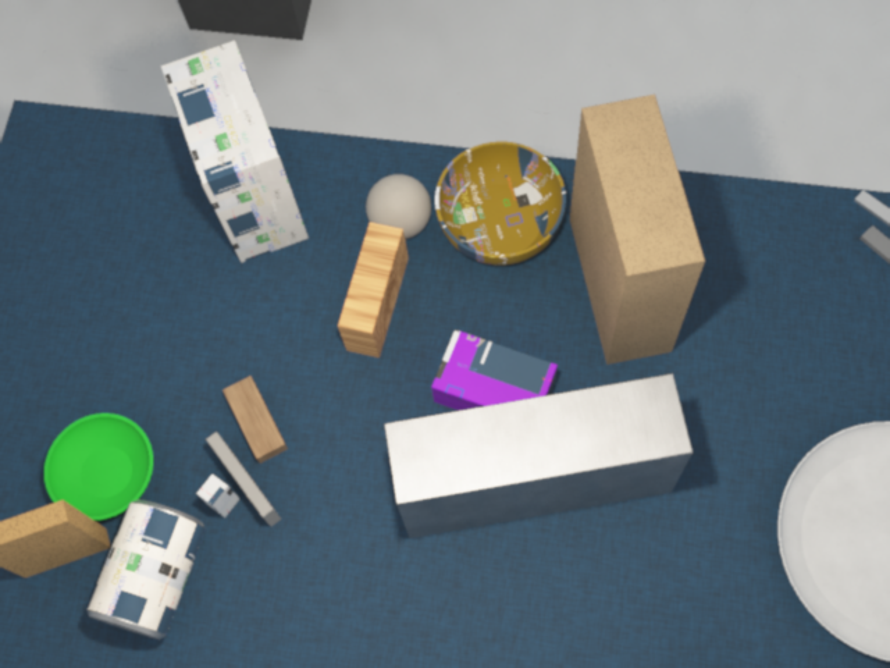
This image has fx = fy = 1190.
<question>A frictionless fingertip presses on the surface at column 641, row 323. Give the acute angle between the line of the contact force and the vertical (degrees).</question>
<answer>90</answer>
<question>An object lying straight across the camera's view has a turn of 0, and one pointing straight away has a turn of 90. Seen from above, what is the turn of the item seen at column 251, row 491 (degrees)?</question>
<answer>52</answer>
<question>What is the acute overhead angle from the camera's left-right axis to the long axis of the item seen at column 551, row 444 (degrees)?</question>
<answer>9</answer>
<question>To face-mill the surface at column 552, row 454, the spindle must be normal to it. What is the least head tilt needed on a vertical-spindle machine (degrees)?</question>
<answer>0</answer>
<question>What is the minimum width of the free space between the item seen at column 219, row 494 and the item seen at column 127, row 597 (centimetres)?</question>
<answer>1.7</answer>
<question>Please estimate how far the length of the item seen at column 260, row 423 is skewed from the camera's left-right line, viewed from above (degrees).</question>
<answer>62</answer>
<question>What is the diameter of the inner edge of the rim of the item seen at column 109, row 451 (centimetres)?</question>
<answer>9.9</answer>
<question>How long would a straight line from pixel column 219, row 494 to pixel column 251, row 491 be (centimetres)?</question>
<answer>3.0</answer>
